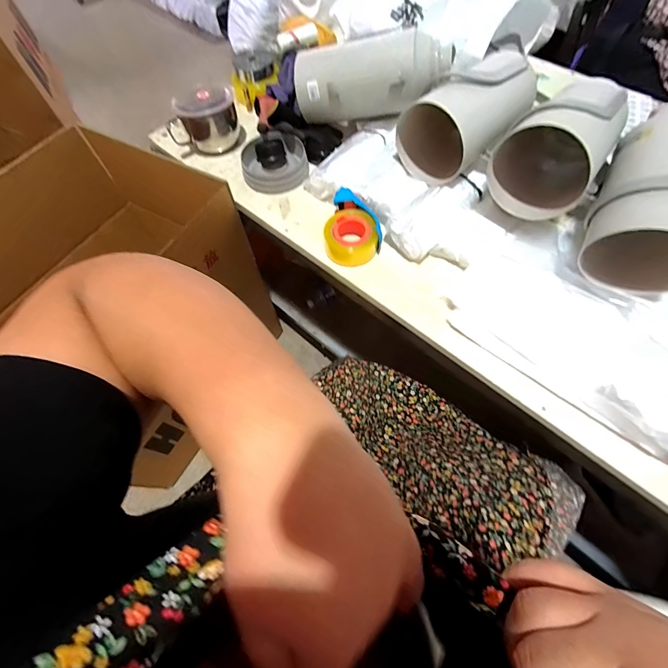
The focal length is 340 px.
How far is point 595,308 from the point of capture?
1.785 feet

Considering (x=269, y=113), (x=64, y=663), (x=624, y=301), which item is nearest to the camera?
(x=64, y=663)

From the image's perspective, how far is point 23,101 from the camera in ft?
3.17

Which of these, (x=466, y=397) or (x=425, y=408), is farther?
(x=466, y=397)

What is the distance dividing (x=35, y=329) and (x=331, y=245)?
1.744 feet

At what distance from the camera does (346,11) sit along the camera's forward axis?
90.8 centimetres

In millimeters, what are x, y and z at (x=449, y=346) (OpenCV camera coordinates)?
(219, 23, 645)

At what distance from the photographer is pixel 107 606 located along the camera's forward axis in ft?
0.42

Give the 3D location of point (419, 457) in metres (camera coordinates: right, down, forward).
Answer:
(0.147, 0.213, 0.585)

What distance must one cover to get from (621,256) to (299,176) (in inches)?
25.14

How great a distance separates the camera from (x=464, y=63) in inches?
30.22

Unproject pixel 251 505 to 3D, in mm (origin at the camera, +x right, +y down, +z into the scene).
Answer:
(-32, 66, 130)

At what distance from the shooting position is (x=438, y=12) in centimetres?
80.3

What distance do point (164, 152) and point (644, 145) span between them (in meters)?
1.01

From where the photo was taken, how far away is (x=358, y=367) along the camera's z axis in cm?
69.8

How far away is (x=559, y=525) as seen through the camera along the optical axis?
0.47m

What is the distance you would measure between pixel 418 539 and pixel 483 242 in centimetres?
60.3

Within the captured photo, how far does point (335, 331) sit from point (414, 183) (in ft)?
2.21

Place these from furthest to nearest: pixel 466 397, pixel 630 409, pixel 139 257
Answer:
pixel 466 397 → pixel 630 409 → pixel 139 257

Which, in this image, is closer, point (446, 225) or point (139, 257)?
point (139, 257)

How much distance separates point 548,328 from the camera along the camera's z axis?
1.859ft

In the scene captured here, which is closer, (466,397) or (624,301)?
(624,301)

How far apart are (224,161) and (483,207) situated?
0.62 m
